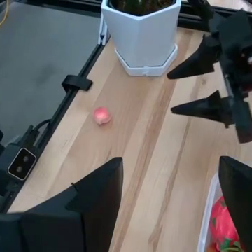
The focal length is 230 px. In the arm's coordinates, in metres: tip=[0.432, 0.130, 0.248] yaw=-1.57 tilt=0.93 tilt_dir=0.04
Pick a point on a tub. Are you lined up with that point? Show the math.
Tub: at (218, 227)
Spot straight below the gripper: (165, 234)
Offset right in the picture ≈ 0.067 m
Offset up in the picture ≈ 0.003 m
Picture right, in the arm's axes = (cos(yaw), sin(yaw)) = (cos(-1.57), sin(-1.57)) = (0.001, -1.000)
Picture up, in the arm's axes = (-sin(yaw), cos(yaw)) = (1.000, 0.001)
Move = offset right × picture right + offset up × picture up = 0.067 × (0.001, -1.000) + 0.003 × (1.000, 0.001) = (0.003, -0.067) m
Goal = tip + move = (0.432, 0.130) + (0.003, -0.067) = (0.435, 0.063) m
Length of the move = √(0.003² + (-0.067)²) = 0.067 m
Lined up (within 0.02 m)? 0.067 ≥ 0.02, so no
